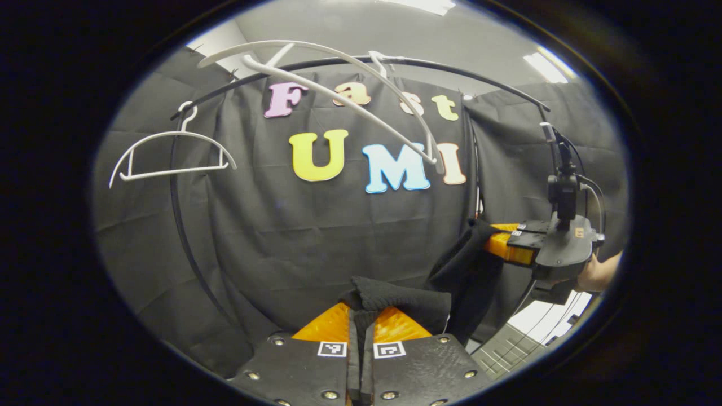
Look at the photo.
Say the depth of pixel 412,335. Use metres.

0.072 m

For this image, determine the depth of pixel 414,331. Use metres.

0.076 m

Please determine how far apart pixel 412,335 and pixel 414,331 are. Use metres.

0.005 m

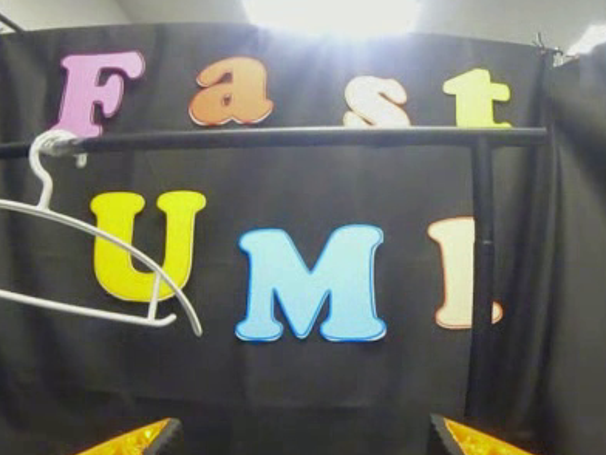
Say the depth of pixel 515,417. Use metres.

1.040 m

For this image, determine the depth of pixel 322,87. Use metres.

1.300 m

Please determine how far apart pixel 322,87 and pixel 252,85 are. Use metres.

0.189 m

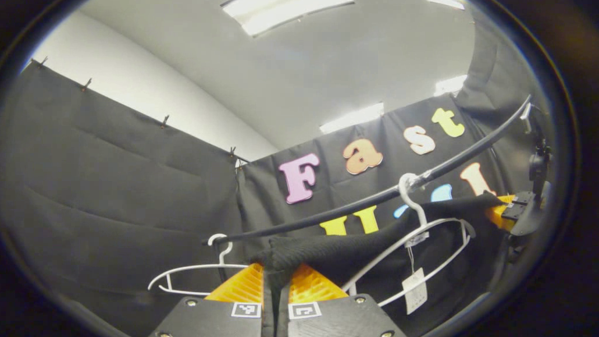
Say the depth of pixel 307,101. Use metres.

2.249 m

For this image, determine the depth of pixel 200,236. Use metres.

0.823 m

Please determine how far apart pixel 307,101 and pixel 285,82 are. Use metres.

0.422 m

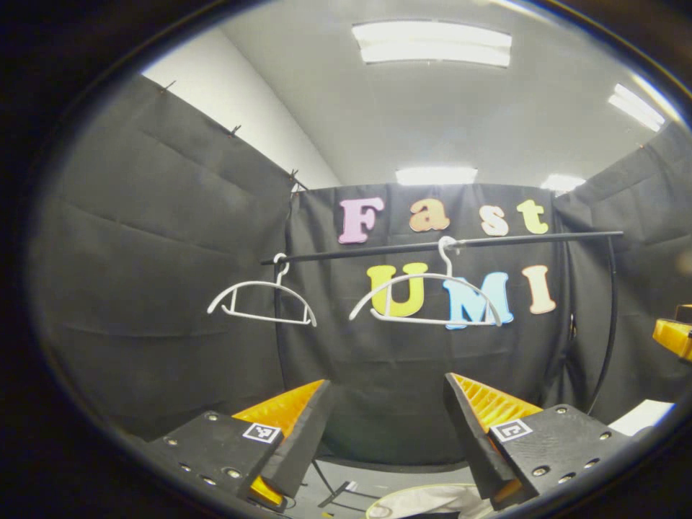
Say the depth of pixel 220,220. Use metres.

1.019 m

For this image, determine the depth of pixel 417,396. Use metres.

0.831 m

Please determine how far apart pixel 289,223 and pixel 315,200 are. Use metres.

0.223 m

